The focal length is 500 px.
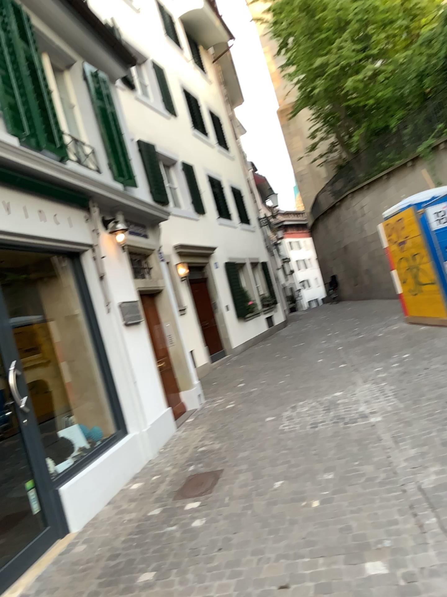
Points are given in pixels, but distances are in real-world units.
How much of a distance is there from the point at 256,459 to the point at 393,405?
1.53 metres

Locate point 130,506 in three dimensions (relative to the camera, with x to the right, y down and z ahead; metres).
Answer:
(-0.78, 1.73, 4.12)

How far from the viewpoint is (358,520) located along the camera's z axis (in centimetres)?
293

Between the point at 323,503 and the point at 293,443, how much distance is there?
4.42 feet

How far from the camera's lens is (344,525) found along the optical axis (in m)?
2.92

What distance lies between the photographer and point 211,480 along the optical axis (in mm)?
4207

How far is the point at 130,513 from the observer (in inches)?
156

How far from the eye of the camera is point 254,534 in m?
3.11

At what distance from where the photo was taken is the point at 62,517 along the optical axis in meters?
3.84

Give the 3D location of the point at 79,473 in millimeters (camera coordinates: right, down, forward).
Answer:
(-1247, 1514, 4258)

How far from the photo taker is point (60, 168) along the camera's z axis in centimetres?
469

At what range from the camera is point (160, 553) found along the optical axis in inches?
125

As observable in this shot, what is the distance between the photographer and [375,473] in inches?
138

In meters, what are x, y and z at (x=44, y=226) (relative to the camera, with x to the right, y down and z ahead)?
(-1.65, -0.65, 4.55)
